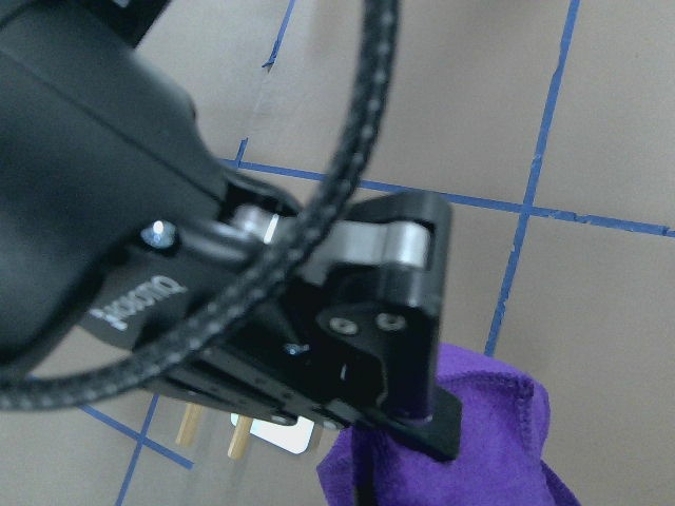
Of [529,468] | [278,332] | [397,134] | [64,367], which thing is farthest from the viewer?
[64,367]

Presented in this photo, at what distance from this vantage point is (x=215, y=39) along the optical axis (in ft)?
2.61

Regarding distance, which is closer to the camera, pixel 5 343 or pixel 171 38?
pixel 5 343

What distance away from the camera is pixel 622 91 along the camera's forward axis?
1.684ft

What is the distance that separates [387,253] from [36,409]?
6.4 centimetres

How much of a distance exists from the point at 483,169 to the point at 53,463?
73.0 centimetres

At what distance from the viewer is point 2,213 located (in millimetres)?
80

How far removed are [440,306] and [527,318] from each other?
1.476ft

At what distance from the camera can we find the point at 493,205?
1.774 feet

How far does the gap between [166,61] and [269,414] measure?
0.82 m

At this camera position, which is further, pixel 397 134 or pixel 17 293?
pixel 397 134

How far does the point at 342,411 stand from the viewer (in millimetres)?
144

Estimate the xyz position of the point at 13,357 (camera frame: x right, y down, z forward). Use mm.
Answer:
(-56, 18, 84)

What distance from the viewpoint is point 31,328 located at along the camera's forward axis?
0.08 m

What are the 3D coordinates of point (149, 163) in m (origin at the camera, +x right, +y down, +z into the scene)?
(-0.034, -0.016, 0.088)

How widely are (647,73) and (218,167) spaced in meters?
0.56

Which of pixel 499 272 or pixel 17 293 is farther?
pixel 499 272

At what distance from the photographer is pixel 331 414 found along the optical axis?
0.481 ft

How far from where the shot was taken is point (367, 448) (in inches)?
6.56

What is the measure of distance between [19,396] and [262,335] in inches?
2.06

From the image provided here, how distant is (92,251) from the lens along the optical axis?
3.39 inches

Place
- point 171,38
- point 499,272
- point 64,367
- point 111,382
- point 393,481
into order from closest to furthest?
point 111,382 → point 393,481 → point 499,272 → point 64,367 → point 171,38

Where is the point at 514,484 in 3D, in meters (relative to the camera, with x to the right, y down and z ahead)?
(0.065, 0.087, 0.181)
